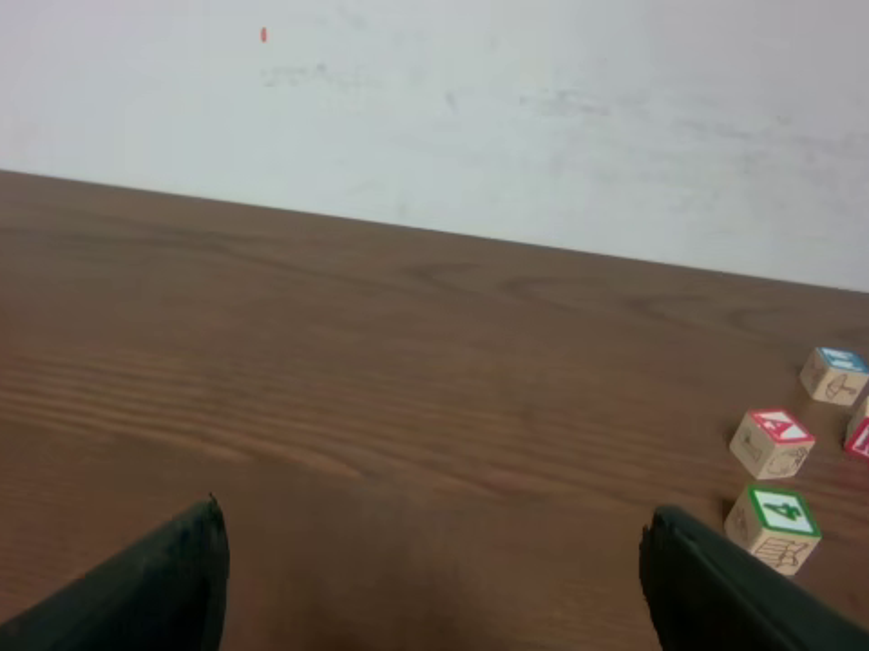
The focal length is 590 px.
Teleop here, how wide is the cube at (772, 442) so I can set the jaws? About 44 mm across.
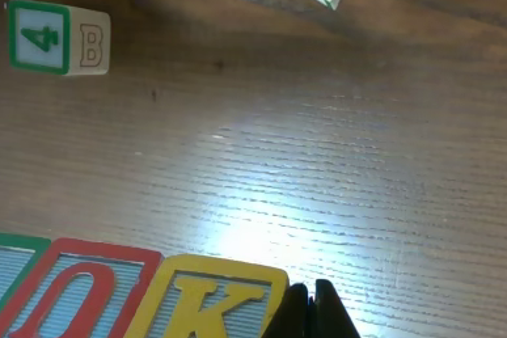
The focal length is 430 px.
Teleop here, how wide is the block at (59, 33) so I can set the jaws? About 28 mm across.
